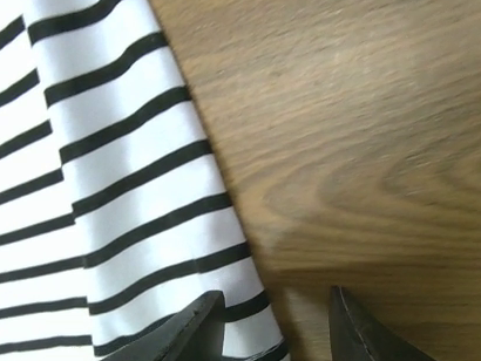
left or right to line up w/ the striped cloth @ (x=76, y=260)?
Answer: left
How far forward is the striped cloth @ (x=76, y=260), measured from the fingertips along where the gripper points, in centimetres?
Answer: 3.5 centimetres or so.
